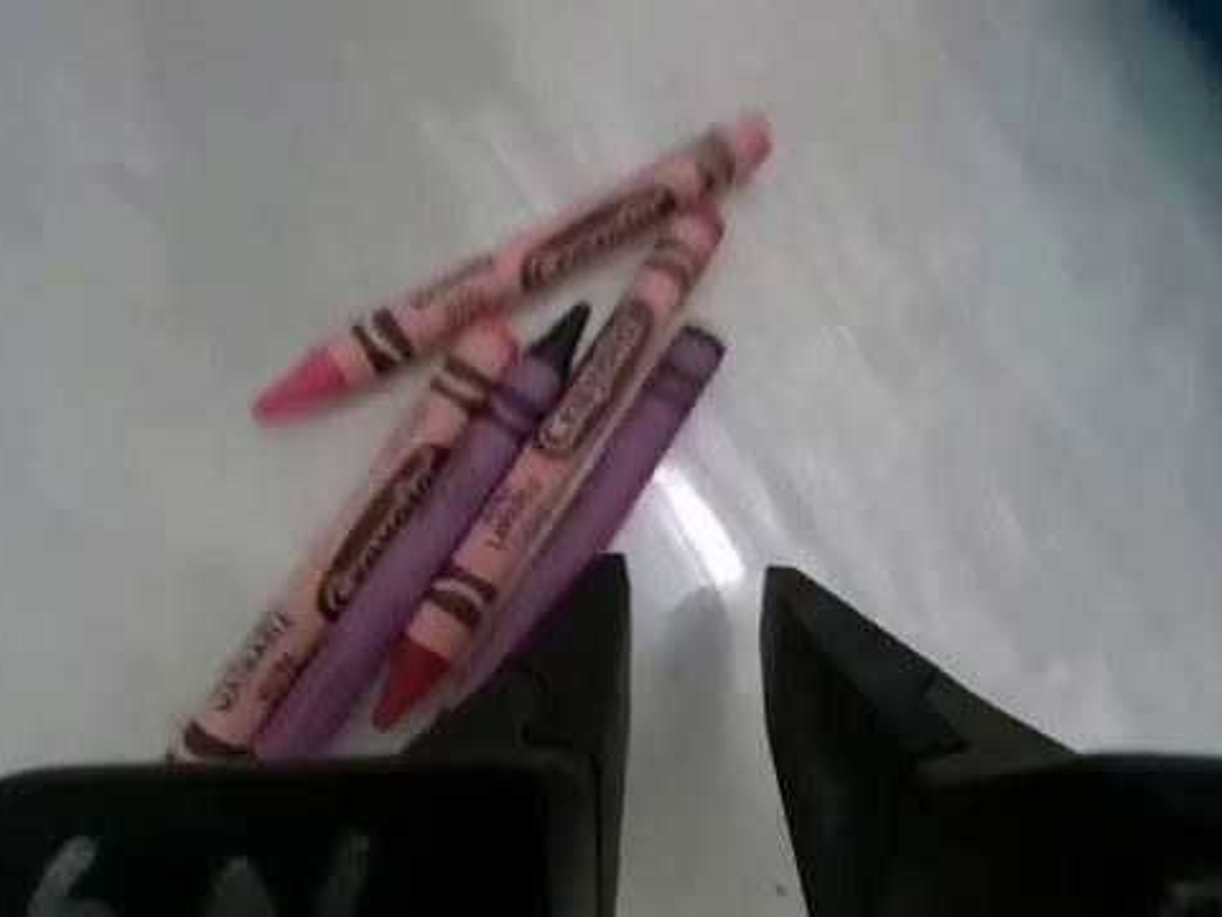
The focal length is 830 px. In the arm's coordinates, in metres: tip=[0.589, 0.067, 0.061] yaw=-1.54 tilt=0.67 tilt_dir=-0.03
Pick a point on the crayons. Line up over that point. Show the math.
Crayons: pixel (487, 510)
Spot straight below the gripper: (680, 620)
Offset right in the picture ≈ -0.031 m
Offset up in the picture ≈ 0.016 m
Picture right, in the arm's axes = (cos(yaw), sin(yaw)) = (cos(-1.54), sin(-1.54)) = (0.031, -1.000)
Picture up, in the arm's axes = (-sin(yaw), cos(yaw)) = (1.000, 0.031)
Move = offset right × picture right + offset up × picture up = -0.031 × (0.031, -1.000) + 0.016 × (1.000, 0.031) = (0.015, 0.031) m
New position = tip + move = (0.589, 0.067) + (0.015, 0.031) = (0.604, 0.098) m
Distance to move = √(0.015² + 0.031²) = 0.034 m
Lined up already (within 0.02 m)? 0.034 ≥ 0.02, so no
